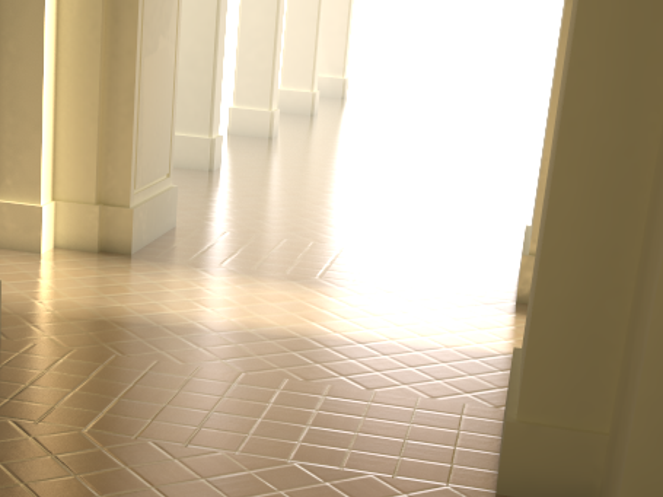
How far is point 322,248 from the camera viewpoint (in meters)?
12.7

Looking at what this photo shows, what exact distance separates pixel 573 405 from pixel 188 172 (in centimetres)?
1044

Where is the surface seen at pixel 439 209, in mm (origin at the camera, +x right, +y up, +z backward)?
(1284, 451, -15534)

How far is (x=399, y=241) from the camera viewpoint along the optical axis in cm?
1343

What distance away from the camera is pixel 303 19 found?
78.8 feet

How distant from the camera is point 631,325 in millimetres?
6421

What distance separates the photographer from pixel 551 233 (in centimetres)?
662

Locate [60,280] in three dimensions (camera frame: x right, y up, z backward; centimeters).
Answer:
(-226, -27, -1056)

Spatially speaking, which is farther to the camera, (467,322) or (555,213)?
(467,322)

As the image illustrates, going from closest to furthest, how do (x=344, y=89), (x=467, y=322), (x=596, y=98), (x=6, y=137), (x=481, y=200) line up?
(x=596, y=98) → (x=467, y=322) → (x=6, y=137) → (x=481, y=200) → (x=344, y=89)

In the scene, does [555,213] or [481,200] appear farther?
[481,200]

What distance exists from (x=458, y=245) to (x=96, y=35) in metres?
4.39

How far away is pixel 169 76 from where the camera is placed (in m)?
12.5

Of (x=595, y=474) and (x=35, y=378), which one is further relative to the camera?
(x=35, y=378)

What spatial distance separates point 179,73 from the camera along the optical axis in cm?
1671

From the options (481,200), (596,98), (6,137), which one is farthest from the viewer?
(481,200)

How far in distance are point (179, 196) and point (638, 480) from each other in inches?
385

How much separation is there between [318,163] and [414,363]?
9408 millimetres

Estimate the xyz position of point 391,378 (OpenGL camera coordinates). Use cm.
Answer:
(41, -89, -875)

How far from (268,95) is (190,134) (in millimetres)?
3852

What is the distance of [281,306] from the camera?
10.4 meters

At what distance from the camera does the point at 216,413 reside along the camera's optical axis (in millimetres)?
7723

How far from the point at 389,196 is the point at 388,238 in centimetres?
269
